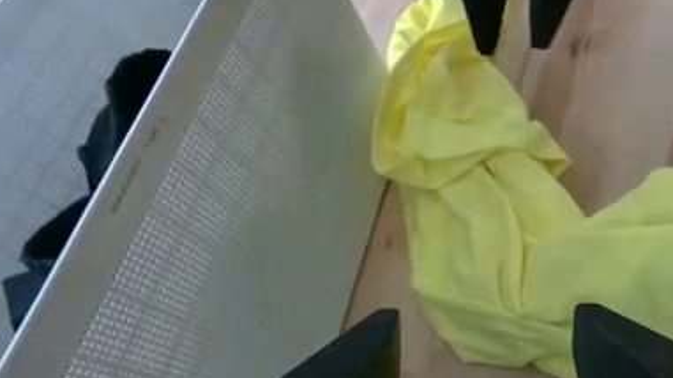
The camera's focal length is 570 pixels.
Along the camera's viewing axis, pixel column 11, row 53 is 542 mm out.
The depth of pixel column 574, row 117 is 427 mm.
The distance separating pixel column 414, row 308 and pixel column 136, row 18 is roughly 365 mm.
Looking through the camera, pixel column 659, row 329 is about 293 mm away.
